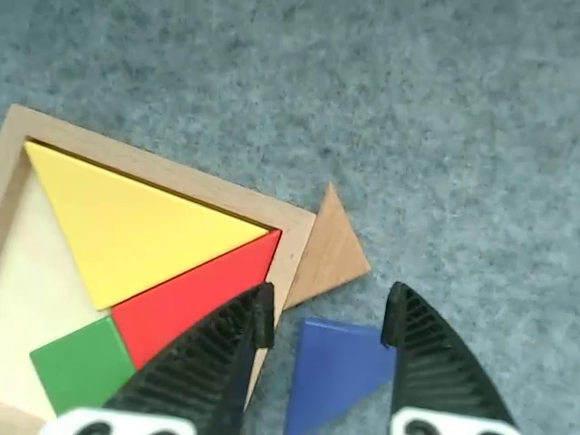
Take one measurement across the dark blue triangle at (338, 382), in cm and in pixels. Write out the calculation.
Actual size: about 2.9 cm
Opposite edges: (294, 374), (376, 389)
Apparent size = sqrt((376 - 294)^2 + (389 - 374)^2) = 83 px
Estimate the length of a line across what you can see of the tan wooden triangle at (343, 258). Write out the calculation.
Actual size: about 2.4 cm
Opposite edges: (307, 245), (370, 268)
Apparent size = sqrt((370 - 307)^2 + (268 - 245)^2) = 67 px
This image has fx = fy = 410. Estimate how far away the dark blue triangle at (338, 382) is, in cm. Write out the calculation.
Distance from the camera = focal length * actual size / apparent size = 410 * 2.9 / 83 = 14.3 cm
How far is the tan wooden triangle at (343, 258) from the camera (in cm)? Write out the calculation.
Distance from the camera = focal length * actual size / apparent size = 410 * 2.4 / 67 = 14.7 cm
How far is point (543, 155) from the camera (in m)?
0.149
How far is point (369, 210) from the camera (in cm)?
15.2
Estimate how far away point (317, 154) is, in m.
0.154
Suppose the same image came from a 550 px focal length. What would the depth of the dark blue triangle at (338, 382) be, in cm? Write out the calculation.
Distance from the camera = focal length * actual size / apparent size = 550 * 2.9 / 83 = 19.2 cm
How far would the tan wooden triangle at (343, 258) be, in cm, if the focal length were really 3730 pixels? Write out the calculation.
Distance from the camera = focal length * actual size / apparent size = 3730 * 2.4 / 67 = 133.6 cm
